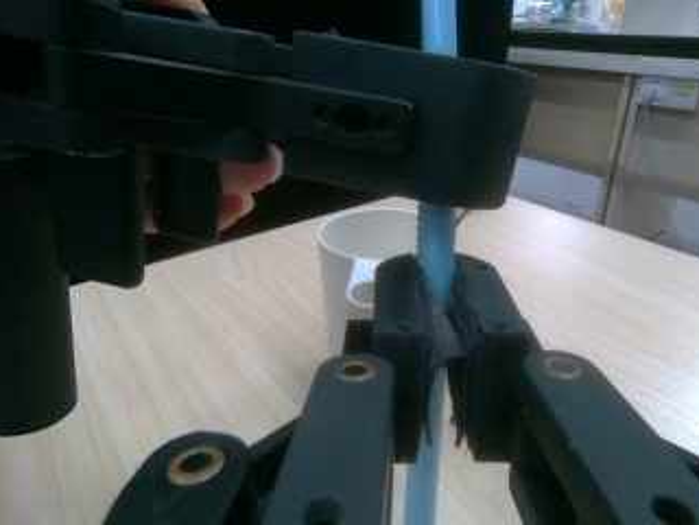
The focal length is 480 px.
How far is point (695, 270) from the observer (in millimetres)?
402

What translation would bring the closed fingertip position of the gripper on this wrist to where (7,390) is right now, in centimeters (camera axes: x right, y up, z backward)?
(-12.0, -3.2, -3.8)

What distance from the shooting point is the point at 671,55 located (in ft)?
3.841

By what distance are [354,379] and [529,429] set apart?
0.027m

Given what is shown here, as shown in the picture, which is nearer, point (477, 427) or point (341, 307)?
point (477, 427)

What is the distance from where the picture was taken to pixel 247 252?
0.464m

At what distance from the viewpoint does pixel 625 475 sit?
4.7cm

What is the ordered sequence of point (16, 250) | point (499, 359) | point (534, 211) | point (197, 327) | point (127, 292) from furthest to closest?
point (534, 211), point (127, 292), point (197, 327), point (16, 250), point (499, 359)

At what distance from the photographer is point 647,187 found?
1.430 meters

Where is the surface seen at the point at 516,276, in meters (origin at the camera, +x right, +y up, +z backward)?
(0.147, -0.012, -0.406)

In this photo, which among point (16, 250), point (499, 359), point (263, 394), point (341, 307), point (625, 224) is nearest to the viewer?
point (499, 359)

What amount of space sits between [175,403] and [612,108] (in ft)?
5.167

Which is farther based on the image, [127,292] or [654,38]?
[654,38]

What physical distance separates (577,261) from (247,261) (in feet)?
1.004

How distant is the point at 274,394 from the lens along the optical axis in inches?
11.57

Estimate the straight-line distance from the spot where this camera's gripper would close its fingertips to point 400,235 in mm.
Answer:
188

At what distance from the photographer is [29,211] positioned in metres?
0.133

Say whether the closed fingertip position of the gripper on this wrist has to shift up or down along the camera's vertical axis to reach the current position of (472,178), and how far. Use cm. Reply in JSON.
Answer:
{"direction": "up", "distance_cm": 2.1}

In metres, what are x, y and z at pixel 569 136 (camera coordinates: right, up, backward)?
(0.760, 0.435, -1.581)

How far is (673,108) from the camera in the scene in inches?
50.30

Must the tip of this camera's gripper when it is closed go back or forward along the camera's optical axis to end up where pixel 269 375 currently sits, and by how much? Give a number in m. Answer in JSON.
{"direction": "forward", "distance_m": 0.197}

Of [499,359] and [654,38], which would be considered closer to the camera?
[499,359]

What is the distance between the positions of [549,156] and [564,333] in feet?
4.984

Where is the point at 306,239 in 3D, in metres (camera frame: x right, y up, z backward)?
(-0.042, 0.023, -0.486)

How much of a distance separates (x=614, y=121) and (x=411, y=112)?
1.639 m

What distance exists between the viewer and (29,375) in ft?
0.494

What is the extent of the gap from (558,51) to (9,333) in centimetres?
168.5
